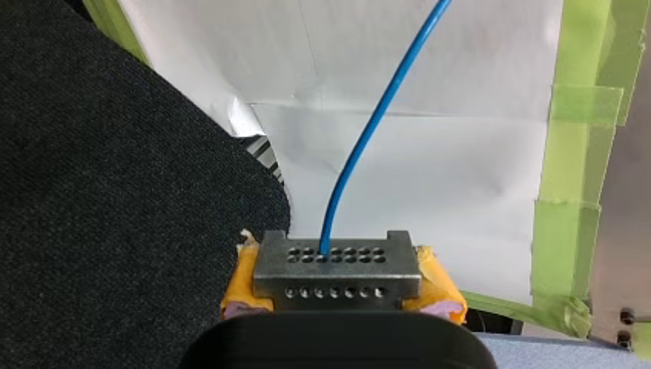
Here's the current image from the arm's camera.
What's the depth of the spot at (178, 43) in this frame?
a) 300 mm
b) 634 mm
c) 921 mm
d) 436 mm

d

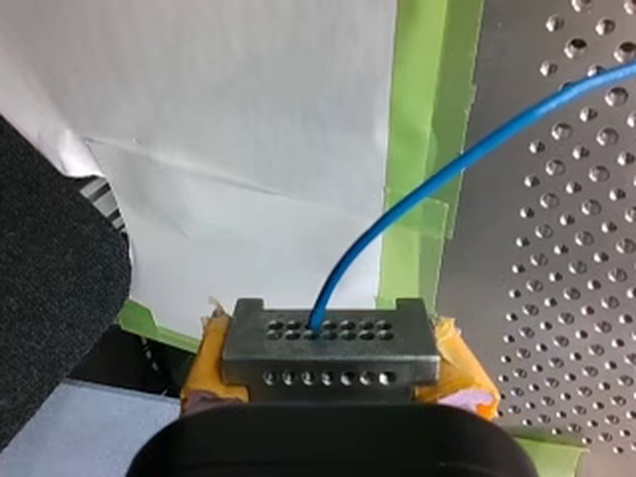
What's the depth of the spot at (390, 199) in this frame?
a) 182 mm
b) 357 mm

b

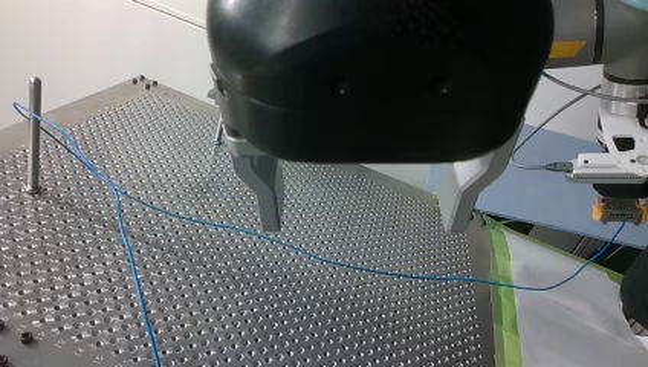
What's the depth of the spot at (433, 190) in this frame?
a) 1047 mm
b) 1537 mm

a

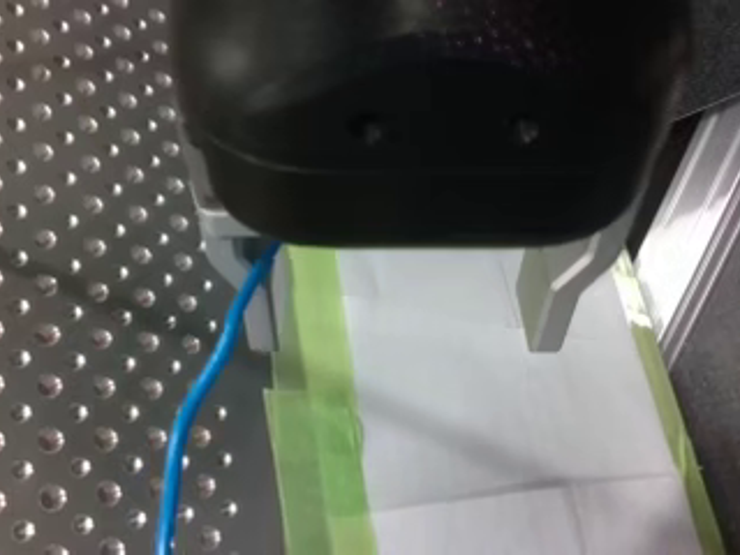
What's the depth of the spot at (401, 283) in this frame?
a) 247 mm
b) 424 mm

b

